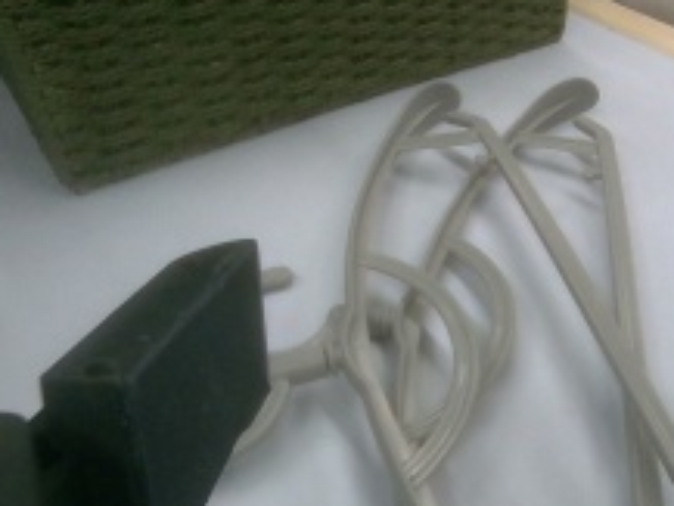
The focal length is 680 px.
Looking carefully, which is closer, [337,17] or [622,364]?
[622,364]

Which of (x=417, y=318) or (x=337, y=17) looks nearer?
(x=417, y=318)

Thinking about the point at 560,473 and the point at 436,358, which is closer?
the point at 560,473

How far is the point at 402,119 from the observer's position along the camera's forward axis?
1.369ft

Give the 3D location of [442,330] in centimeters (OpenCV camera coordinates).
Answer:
(4.7, 3.4, 29.4)

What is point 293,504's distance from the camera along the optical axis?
0.793 feet

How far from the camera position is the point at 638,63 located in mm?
480

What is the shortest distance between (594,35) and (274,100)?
0.919ft

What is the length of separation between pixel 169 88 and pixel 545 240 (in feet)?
0.720

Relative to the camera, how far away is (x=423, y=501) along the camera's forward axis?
0.228 meters

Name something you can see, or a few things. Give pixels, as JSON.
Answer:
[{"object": "hangers", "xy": [548, 237]}]

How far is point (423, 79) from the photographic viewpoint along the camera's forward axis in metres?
0.468

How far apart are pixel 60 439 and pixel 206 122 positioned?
35.1 cm

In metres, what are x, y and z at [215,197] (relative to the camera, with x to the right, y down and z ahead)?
(-0.063, -0.031, 0.383)

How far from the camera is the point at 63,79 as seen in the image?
36.0cm

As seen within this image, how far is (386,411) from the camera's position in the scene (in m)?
0.254

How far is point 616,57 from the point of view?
19.18 inches

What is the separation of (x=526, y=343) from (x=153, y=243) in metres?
0.192
